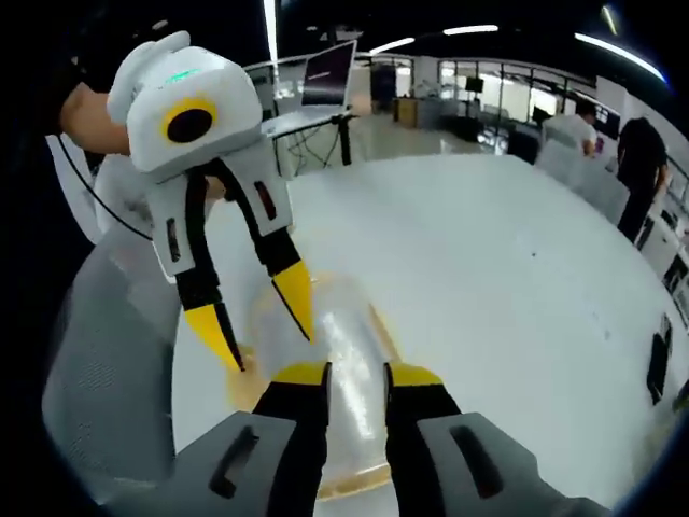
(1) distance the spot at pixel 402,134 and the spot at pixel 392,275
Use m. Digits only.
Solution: 4.479
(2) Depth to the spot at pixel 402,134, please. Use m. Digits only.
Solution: 3.901
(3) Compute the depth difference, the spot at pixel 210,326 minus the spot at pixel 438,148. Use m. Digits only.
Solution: -3.130
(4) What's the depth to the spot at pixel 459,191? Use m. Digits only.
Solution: 0.475
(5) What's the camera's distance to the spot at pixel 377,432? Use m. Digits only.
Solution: 0.163
